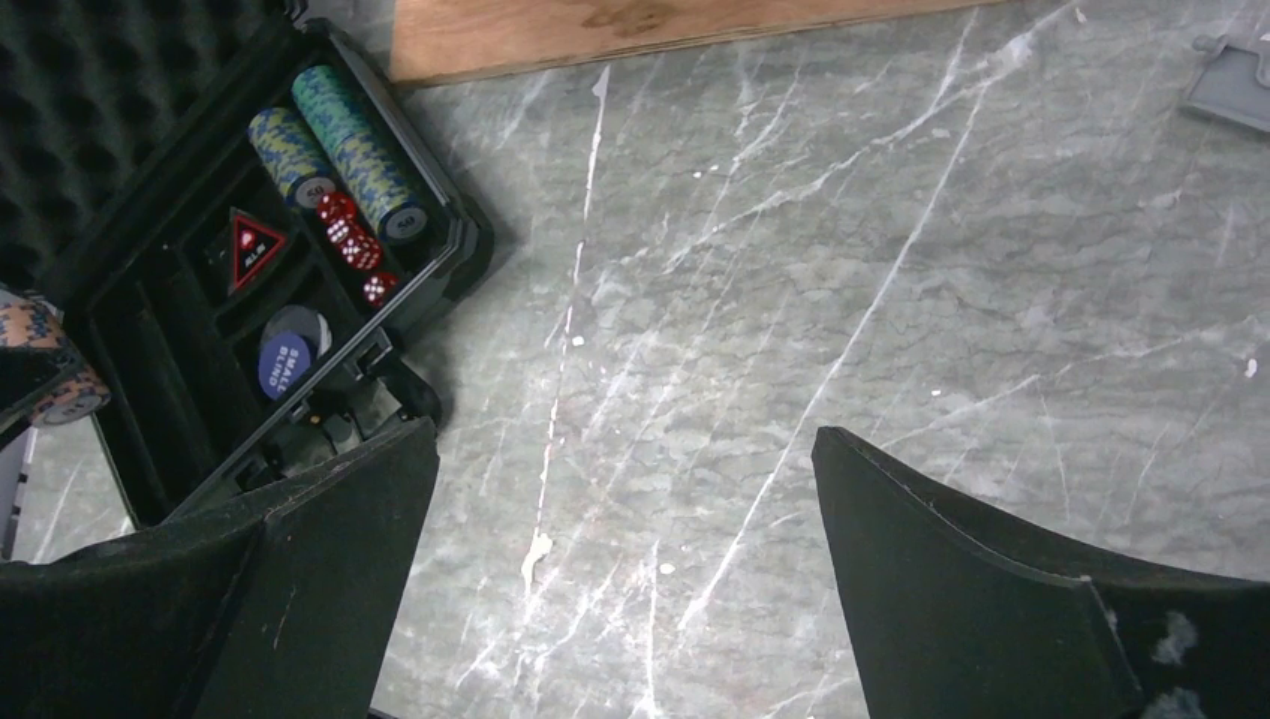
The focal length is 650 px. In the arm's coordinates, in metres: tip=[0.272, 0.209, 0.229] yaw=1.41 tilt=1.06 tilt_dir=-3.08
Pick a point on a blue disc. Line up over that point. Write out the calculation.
Blue disc: pixel (283, 352)
Spot straight below the gripper: (785, 445)
Gap right in the picture ≈ -0.337 m
Gap up in the picture ≈ 0.063 m
Picture right, in the arm's axes = (cos(yaw), sin(yaw)) = (cos(1.41), sin(1.41)) = (0.160, 0.987)
Picture up, in the arm's axes = (-sin(yaw), cos(yaw)) = (-0.987, 0.160)
Move = gap right × picture right + gap up × picture up = -0.337 × (0.160, 0.987) + 0.063 × (-0.987, 0.160) = (-0.116, -0.323) m
Goal = tip + move = (0.272, 0.209) + (-0.116, -0.323) = (0.156, -0.114) m
Length of the move = √((-0.116)² + (-0.323)²) = 0.343 m
Lined up before the move (within 0.02 m)? 0.343 ≥ 0.02, so no
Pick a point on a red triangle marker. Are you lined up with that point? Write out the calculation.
Red triangle marker: pixel (258, 240)
Spot straight below the gripper: (785, 445)
Gap right in the picture ≈ -0.377 m
Gap up in the picture ≈ 0.150 m
Picture right, in the arm's axes = (cos(yaw), sin(yaw)) = (cos(1.41), sin(1.41)) = (0.160, 0.987)
Picture up, in the arm's axes = (-sin(yaw), cos(yaw)) = (-0.987, 0.160)
Move = gap right × picture right + gap up × picture up = -0.377 × (0.160, 0.987) + 0.150 × (-0.987, 0.160) = (-0.208, -0.348) m
Goal = tip + move = (0.272, 0.209) + (-0.208, -0.348) = (0.064, -0.139) m
Length of the move = √((-0.208)² + (-0.348)²) = 0.405 m
Lined up (within 0.02 m)? 0.405 ≥ 0.02, so no
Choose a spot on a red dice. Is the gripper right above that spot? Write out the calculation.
Red dice: pixel (376, 288)
Spot straight below the gripper: (785, 445)
Gap right in the picture ≈ -0.254 m
Gap up in the picture ≈ 0.101 m
Picture right, in the arm's axes = (cos(yaw), sin(yaw)) = (cos(1.41), sin(1.41)) = (0.160, 0.987)
Picture up, in the arm's axes = (-sin(yaw), cos(yaw)) = (-0.987, 0.160)
Move = gap right × picture right + gap up × picture up = -0.254 × (0.160, 0.987) + 0.101 × (-0.987, 0.160) = (-0.140, -0.235) m
Goal = tip + move = (0.272, 0.209) + (-0.140, -0.235) = (0.132, -0.026) m
Length of the move = √((-0.140)² + (-0.235)²) = 0.274 m
Lined up (within 0.02 m)? 0.274 ≥ 0.02, so no
